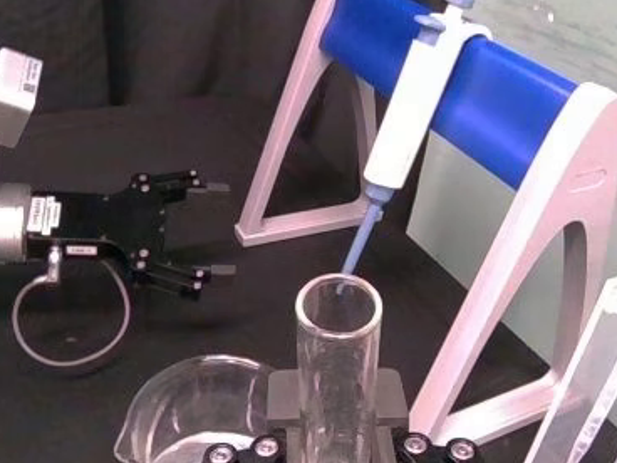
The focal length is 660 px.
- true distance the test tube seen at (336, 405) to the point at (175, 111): 80.3 centimetres
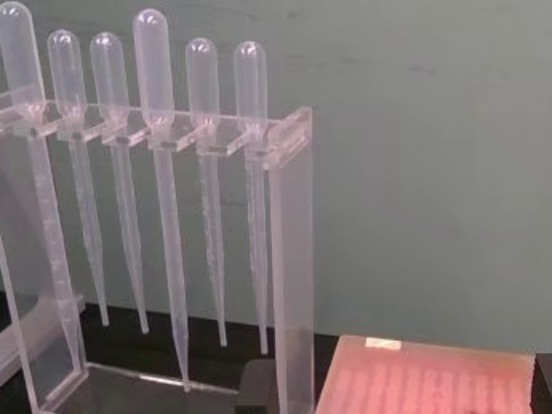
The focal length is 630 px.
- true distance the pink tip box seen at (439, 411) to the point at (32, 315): 22.0 centimetres
